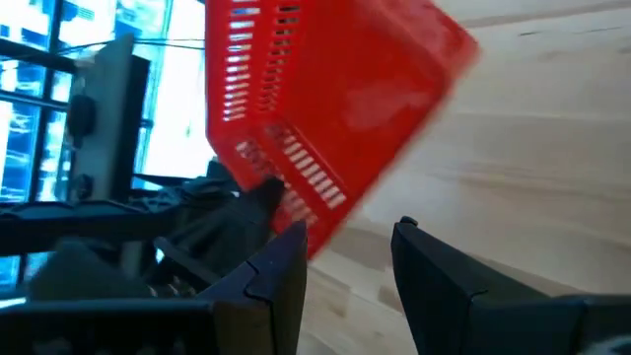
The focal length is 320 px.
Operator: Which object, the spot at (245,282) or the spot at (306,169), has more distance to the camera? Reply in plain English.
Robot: The spot at (306,169) lies farther out.
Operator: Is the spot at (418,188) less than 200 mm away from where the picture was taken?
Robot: No
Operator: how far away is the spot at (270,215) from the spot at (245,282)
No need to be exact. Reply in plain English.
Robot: Roughly 143 mm.
